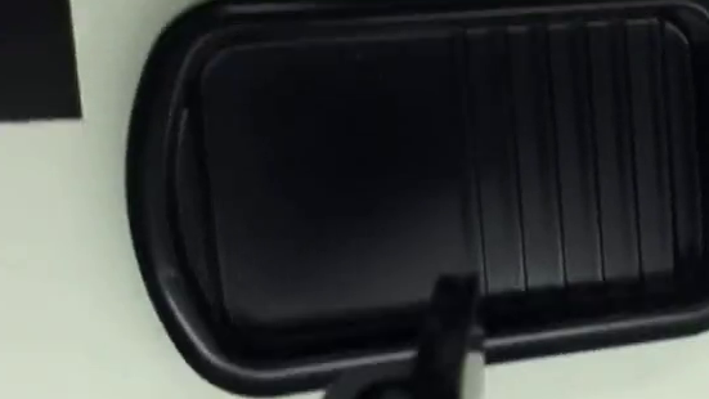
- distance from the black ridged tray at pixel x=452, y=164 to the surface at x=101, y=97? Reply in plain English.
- Best guess: 14.2 cm.
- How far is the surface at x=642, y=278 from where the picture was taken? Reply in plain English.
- The depth is 41.0 cm.
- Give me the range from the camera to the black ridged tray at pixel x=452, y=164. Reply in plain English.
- Looks like 40.3 cm.
